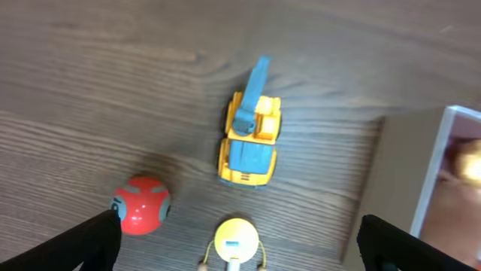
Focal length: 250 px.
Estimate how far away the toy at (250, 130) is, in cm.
24.0
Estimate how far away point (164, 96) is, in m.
0.29
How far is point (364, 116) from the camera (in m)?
0.30
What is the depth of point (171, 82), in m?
0.29
